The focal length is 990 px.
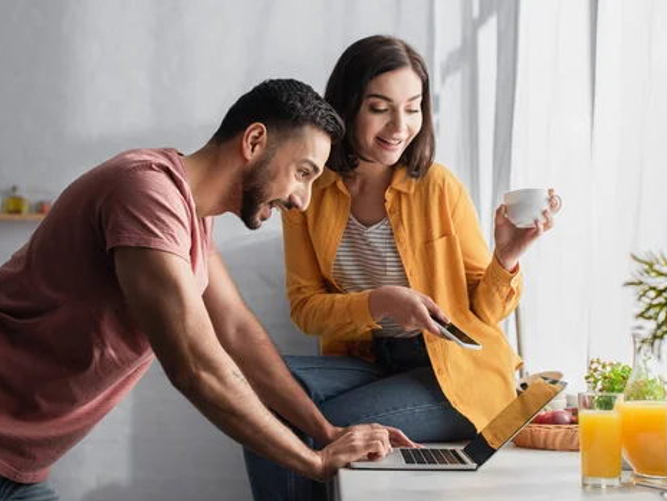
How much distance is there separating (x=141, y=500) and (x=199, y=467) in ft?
0.83

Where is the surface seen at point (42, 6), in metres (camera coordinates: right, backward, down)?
(-1.14, -3.86, -0.95)

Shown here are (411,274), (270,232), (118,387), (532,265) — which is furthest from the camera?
(270,232)

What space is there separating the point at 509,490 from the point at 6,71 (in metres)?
3.04

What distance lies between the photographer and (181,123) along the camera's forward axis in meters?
3.83

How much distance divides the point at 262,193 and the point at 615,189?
849mm

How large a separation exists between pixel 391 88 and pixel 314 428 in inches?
37.0

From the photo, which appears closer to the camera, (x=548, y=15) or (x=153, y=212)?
(x=153, y=212)

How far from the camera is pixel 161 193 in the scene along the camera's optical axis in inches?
61.7

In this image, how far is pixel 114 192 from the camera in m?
1.59

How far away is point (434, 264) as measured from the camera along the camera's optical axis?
8.03 ft

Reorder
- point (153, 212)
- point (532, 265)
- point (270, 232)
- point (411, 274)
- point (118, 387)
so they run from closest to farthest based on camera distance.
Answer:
point (153, 212)
point (118, 387)
point (411, 274)
point (532, 265)
point (270, 232)

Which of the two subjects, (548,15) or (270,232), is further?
(270,232)

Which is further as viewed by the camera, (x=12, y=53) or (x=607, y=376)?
(x=12, y=53)

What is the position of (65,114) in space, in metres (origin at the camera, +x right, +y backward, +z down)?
(-1.04, -3.84, -0.53)

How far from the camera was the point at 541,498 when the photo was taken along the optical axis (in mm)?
1356

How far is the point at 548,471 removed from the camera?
1.63 meters

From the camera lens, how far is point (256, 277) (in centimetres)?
377

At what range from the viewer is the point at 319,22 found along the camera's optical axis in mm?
3819

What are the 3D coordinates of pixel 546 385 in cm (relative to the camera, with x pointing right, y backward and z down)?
(33, -154, 21)

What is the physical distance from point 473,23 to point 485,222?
74cm

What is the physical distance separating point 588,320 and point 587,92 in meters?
0.58

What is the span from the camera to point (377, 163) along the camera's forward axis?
2.56 metres
